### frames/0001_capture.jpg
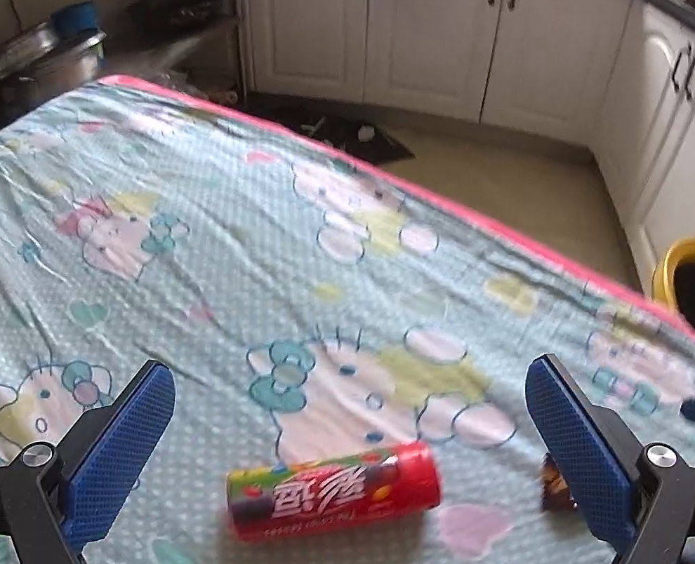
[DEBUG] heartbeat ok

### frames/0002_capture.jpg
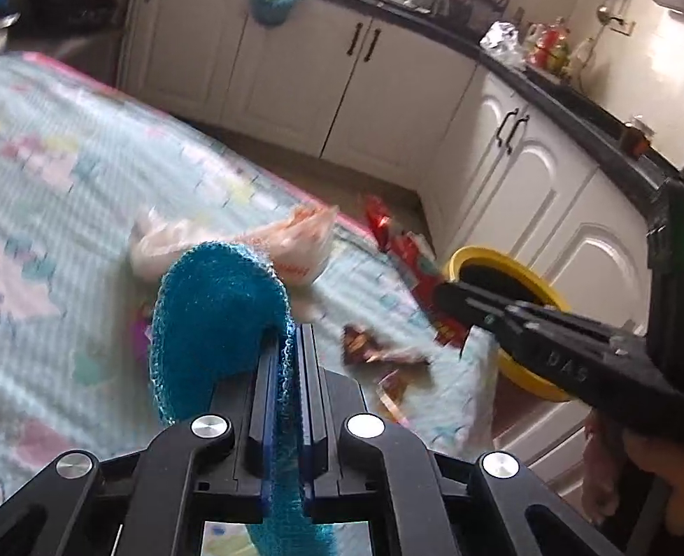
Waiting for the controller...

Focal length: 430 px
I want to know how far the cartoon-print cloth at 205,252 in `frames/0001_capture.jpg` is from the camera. Roughly 28.4 centimeters.
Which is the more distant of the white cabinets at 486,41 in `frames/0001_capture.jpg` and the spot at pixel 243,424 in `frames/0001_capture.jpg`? It's the white cabinets at 486,41 in `frames/0001_capture.jpg`.
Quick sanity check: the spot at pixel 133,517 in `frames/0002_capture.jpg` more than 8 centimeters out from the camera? no
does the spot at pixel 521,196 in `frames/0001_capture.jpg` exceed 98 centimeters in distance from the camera yes
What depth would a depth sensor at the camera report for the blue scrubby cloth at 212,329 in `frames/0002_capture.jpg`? It's 11.6 centimeters away.
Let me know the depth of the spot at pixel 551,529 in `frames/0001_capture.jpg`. Approximately 17.7 centimeters.
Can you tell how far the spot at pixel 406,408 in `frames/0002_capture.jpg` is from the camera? About 31.5 centimeters.
